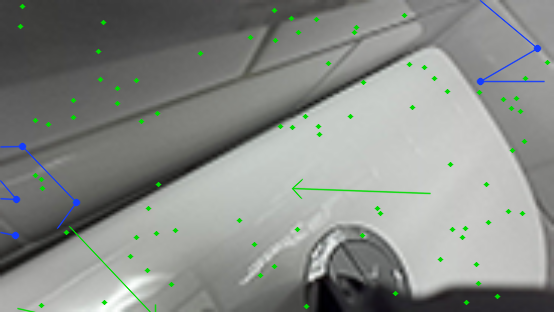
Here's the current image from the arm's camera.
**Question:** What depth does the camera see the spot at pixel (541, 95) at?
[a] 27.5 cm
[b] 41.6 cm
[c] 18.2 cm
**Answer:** a

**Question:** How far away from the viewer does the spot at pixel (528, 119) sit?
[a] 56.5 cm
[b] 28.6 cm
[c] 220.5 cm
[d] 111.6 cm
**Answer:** b

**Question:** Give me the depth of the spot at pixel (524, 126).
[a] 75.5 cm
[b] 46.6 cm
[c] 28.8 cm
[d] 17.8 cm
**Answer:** c

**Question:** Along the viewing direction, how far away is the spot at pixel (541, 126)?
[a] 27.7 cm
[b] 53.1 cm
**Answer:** a

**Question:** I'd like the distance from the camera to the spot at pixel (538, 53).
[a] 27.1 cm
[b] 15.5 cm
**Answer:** a

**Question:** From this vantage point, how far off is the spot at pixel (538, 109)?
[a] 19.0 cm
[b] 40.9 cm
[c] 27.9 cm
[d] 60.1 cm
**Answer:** c

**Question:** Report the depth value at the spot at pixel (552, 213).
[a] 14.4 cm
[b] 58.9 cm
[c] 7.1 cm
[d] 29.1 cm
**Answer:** d

